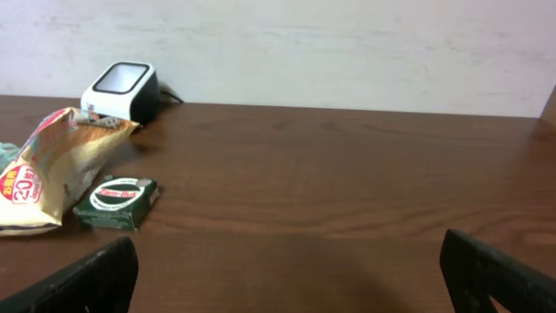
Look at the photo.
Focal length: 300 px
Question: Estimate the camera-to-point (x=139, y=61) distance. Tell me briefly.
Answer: Looks like 0.572 meters.

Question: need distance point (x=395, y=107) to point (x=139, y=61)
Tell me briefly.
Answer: Roughly 0.519 meters in a straight line.

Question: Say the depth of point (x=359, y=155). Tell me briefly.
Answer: Roughly 0.467 meters.

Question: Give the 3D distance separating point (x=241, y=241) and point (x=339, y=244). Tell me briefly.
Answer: Around 0.103 meters, point to point.

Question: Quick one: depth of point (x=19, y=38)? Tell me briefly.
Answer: 0.554 meters.

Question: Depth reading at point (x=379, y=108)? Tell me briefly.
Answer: Looks like 0.617 meters.

